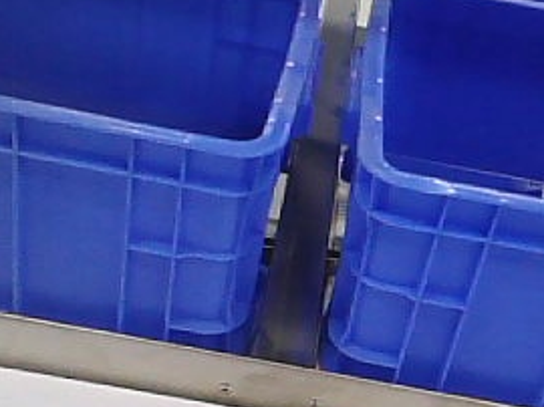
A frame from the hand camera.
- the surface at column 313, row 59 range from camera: 65.5 centimeters
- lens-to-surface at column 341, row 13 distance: 109.3 centimeters
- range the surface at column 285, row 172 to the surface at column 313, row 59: 14.9 centimeters
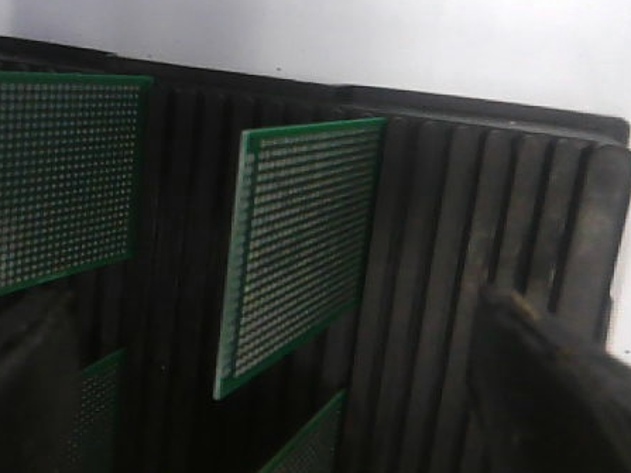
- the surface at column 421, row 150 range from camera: 21.1 centimeters
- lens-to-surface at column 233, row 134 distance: 21.7 centimeters
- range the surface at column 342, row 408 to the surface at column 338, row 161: 8.7 centimeters
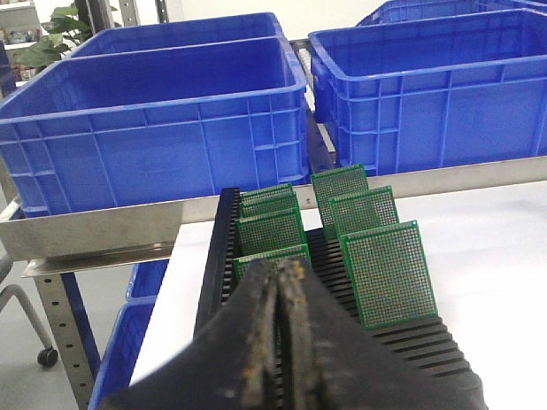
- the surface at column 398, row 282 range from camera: 34.6 centimeters
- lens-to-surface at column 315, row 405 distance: 7.2 centimeters
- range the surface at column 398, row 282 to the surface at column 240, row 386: 30.5 centimeters
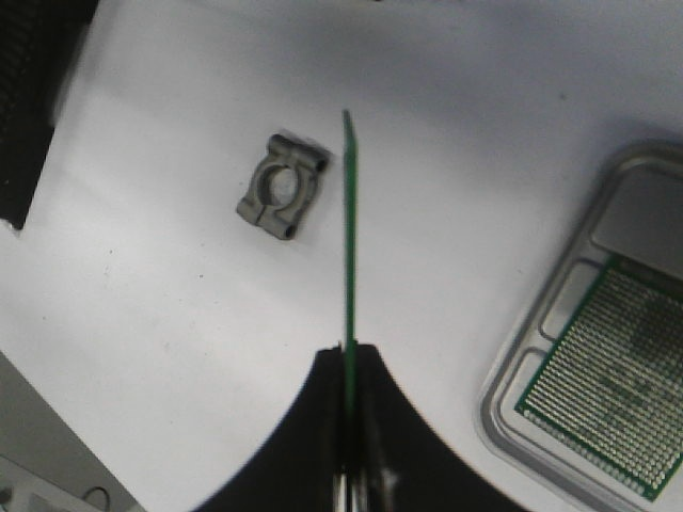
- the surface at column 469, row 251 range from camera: 24.9 centimeters
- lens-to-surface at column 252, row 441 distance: 30.9 centimeters
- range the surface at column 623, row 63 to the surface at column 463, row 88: 6.8 centimeters
